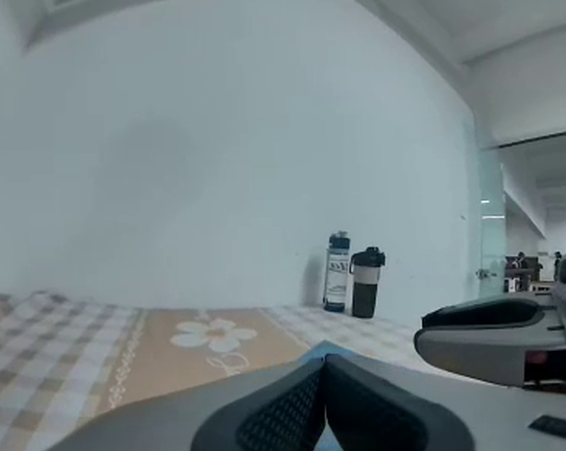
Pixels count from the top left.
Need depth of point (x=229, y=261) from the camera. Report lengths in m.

0.688 m

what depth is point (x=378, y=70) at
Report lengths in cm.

103.6 cm

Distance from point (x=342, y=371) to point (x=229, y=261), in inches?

24.9 in

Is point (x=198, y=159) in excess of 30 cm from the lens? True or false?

true

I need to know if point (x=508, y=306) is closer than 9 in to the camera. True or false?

true

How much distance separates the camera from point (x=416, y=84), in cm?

120.0 cm

